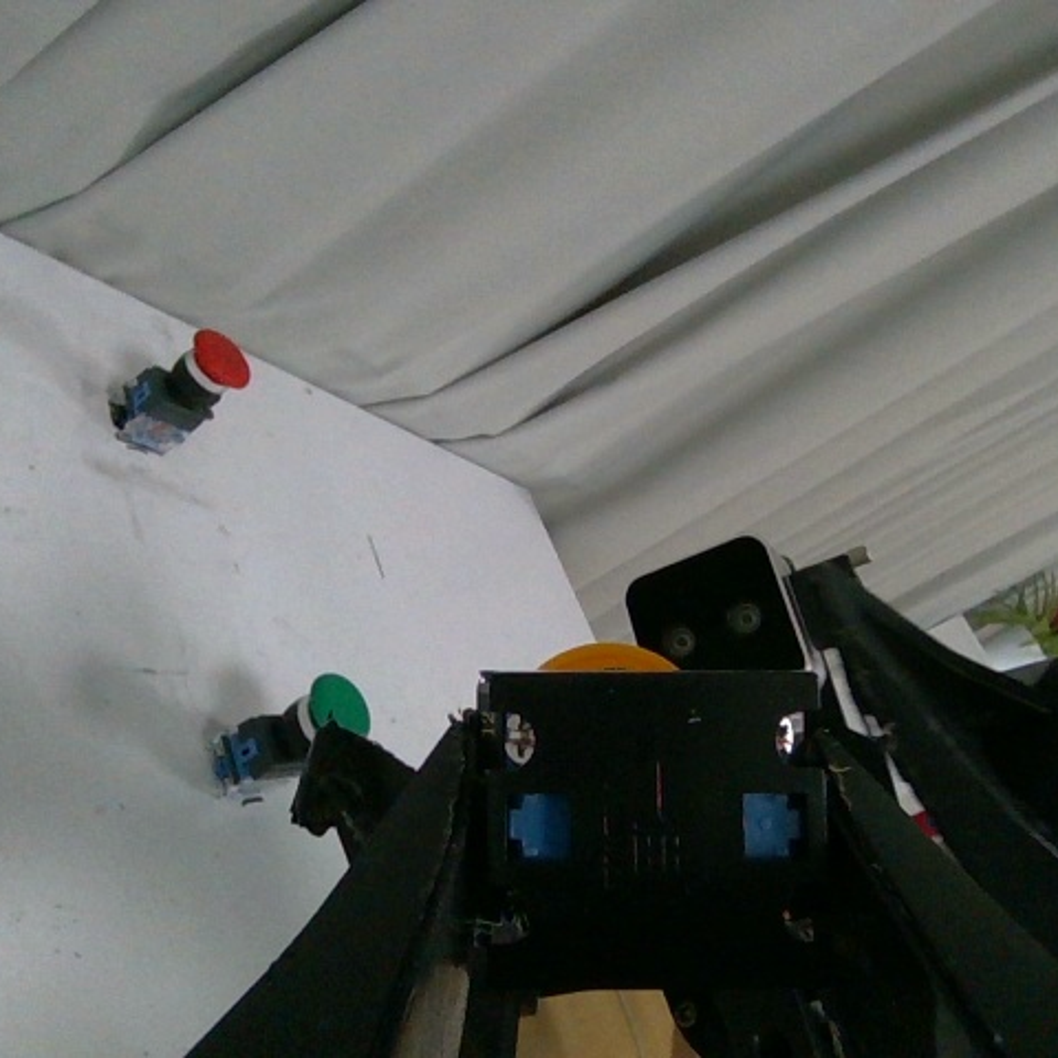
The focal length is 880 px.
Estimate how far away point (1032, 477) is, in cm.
142.5
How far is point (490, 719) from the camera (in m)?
0.087
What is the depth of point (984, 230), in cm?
83.6
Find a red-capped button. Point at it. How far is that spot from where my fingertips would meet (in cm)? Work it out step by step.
Where the fingertips would meet: pixel (626, 727), depth ≈ 10.2 cm
Red-capped button: pixel (223, 362), depth ≈ 48.1 cm
Ahead = object depth - fingertip depth = 48.1 - 10.2 = 37.9 cm
Right of the fingertips ≈ -18.8 cm
Down from the fingertips ≈ -12.0 cm
Distance = √(ahead² + right² + down²) = √(37.9² + (-18.8)² + (-12.0)²) = 44.0 cm
